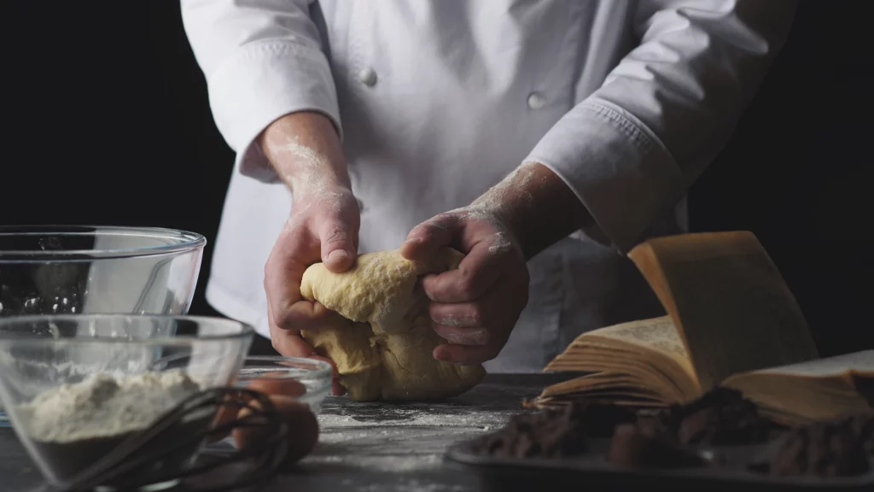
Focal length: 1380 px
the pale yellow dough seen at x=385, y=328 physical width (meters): 0.16
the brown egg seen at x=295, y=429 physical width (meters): 0.05
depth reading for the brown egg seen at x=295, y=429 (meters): 0.99
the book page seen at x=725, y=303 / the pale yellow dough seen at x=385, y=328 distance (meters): 0.31
